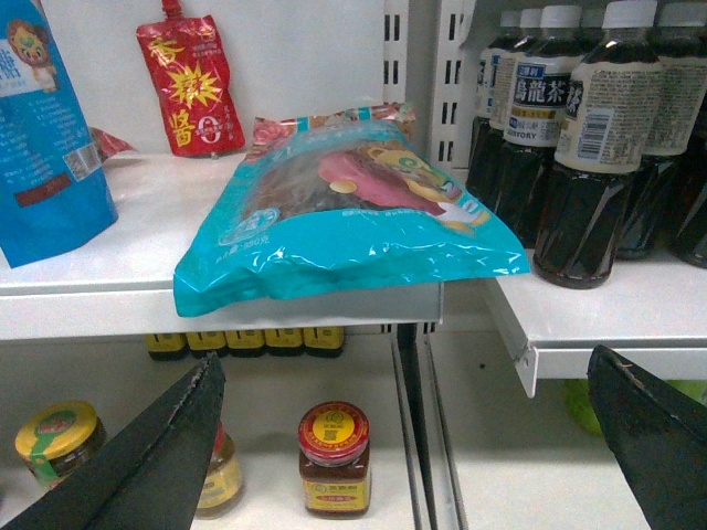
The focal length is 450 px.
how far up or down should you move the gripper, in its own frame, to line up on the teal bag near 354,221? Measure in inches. The TCP, moving up or down in the tool frame to center on the teal bag near 354,221, needs to go 1.5 in down.
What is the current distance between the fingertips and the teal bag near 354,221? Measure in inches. The teal bag near 354,221 sits 7.0 in from the gripper's fingertips.
